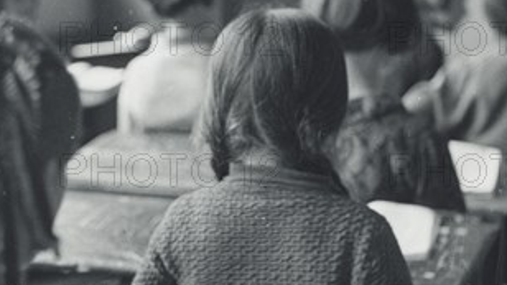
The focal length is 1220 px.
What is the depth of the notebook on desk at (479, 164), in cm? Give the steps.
Opposite edges: (452, 161), (503, 161)
True size ≈ 8.5 cm
Size in the image = 503 - 452 = 51 px
Depth = focal length * true size / size in the image = 1220 * 8.5 / 51 = 203.3 cm
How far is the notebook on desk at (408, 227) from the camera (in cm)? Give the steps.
Opposite edges: (368, 205), (427, 257)
True size ≈ 10.5 cm
Size in the image = sqrt((427 - 368)^2 + (257 - 205)^2) = 79 px
Depth = focal length * true size / size in the image = 1220 * 10.5 / 79 = 162.2 cm
